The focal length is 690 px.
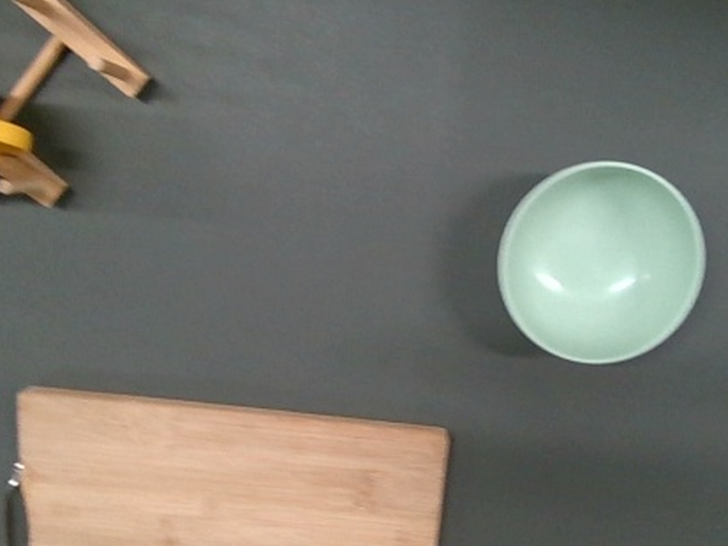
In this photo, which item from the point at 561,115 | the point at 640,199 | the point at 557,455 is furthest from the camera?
the point at 557,455

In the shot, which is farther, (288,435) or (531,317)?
(288,435)

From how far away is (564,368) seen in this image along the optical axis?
20.05 inches

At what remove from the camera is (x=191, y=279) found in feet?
1.720

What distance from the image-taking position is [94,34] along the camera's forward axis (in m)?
0.476

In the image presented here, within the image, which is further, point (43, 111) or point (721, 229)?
point (43, 111)

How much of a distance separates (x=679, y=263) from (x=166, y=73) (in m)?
0.380

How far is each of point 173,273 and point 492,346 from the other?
0.806 feet

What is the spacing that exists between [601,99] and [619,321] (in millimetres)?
157

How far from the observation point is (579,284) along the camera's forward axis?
0.487m

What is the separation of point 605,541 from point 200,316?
36.9cm

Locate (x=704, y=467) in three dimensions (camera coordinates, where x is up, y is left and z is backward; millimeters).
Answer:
(-154, -270, -509)

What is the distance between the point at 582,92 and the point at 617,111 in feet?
0.094

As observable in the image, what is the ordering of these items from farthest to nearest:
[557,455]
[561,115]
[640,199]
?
[557,455] → [561,115] → [640,199]

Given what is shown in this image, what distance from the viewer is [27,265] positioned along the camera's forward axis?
534mm

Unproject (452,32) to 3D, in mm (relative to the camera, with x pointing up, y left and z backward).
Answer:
(165, -62, -486)

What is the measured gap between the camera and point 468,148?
49.5cm

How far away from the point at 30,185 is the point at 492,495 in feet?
1.338

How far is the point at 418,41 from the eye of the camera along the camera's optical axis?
489 mm

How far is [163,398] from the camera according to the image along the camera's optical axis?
538mm

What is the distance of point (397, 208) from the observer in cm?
50.5

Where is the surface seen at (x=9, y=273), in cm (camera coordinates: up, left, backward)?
(-0.2, 26.6, -53.6)

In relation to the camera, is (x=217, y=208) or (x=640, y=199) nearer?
(x=640, y=199)
